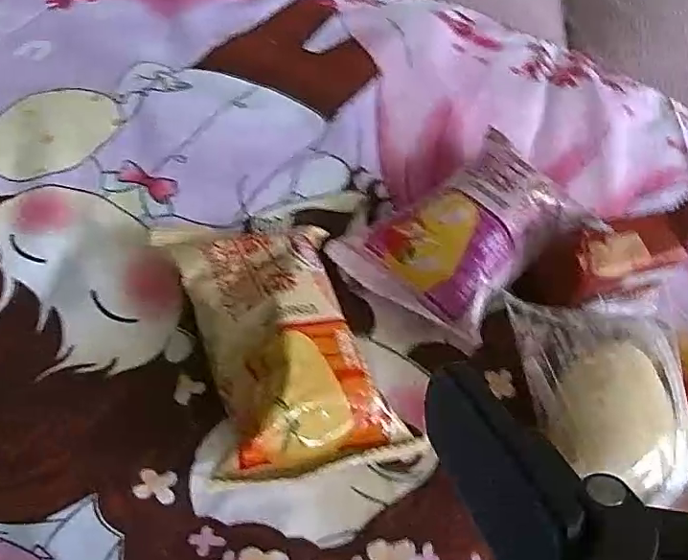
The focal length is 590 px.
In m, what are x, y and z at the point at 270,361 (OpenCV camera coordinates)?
(-0.021, 0.024, 0.169)

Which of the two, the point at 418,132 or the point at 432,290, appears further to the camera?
the point at 418,132

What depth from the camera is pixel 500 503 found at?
0.296 feet

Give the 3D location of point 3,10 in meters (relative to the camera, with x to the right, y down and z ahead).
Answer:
(-0.198, -0.161, 0.280)

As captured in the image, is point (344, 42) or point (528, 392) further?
point (344, 42)

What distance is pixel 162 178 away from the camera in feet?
0.76

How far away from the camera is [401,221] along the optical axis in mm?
219

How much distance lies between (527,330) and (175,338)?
0.13 m

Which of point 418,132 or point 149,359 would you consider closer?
point 149,359

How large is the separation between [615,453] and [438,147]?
0.535 ft

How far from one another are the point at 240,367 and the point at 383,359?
0.06 meters

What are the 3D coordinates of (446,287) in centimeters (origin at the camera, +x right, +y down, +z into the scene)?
(3.6, 0.3, 20.7)

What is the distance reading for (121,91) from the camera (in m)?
0.25

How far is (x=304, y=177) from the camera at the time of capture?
0.25 metres

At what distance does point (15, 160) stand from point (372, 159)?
158 millimetres

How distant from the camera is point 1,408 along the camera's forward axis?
169 mm

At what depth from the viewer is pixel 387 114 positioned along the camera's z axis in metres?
0.28

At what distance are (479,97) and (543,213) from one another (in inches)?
4.15

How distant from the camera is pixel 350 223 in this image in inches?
9.54

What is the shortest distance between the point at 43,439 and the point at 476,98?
263mm

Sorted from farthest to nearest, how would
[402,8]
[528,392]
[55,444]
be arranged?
1. [402,8]
2. [528,392]
3. [55,444]

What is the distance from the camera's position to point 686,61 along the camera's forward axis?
1.382 ft

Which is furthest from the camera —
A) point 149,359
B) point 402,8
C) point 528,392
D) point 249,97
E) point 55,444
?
point 402,8
